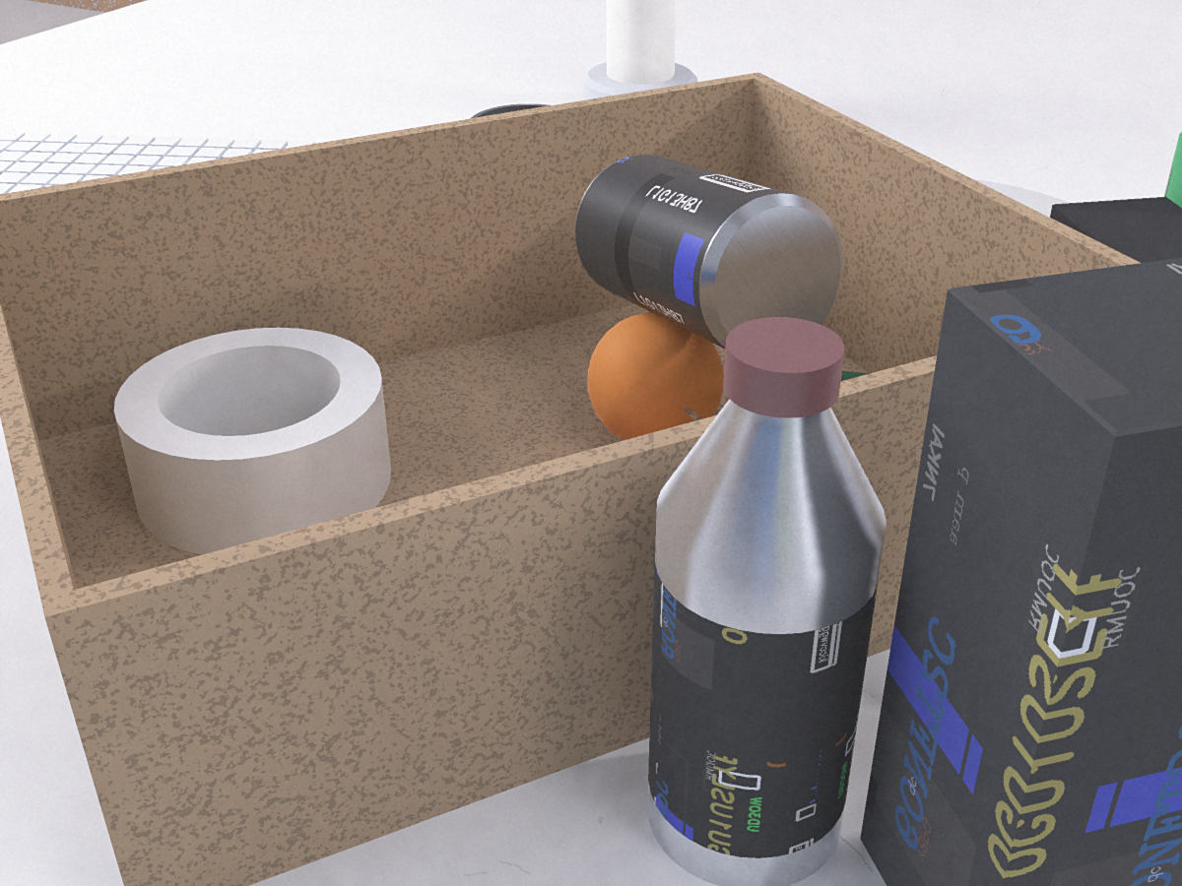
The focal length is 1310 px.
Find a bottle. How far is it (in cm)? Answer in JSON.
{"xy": [761, 618], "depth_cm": 34.4}
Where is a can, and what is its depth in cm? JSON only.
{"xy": [706, 246], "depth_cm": 49.8}
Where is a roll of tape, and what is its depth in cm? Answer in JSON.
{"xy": [261, 470], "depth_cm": 51.7}
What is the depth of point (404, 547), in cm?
36.7
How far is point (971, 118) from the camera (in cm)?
99.8
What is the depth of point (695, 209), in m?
0.52
